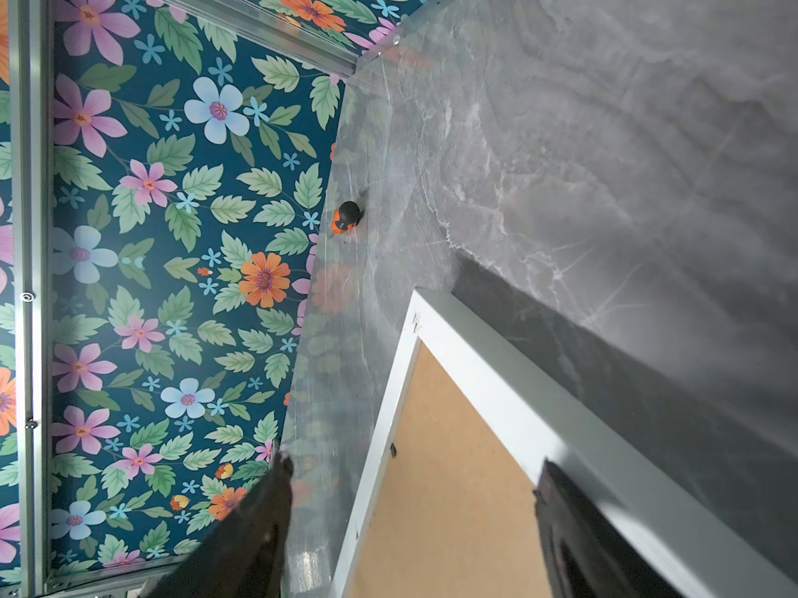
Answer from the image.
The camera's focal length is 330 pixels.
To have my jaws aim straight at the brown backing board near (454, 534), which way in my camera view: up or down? down
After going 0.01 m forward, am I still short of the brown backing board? Yes
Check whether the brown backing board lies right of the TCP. Yes
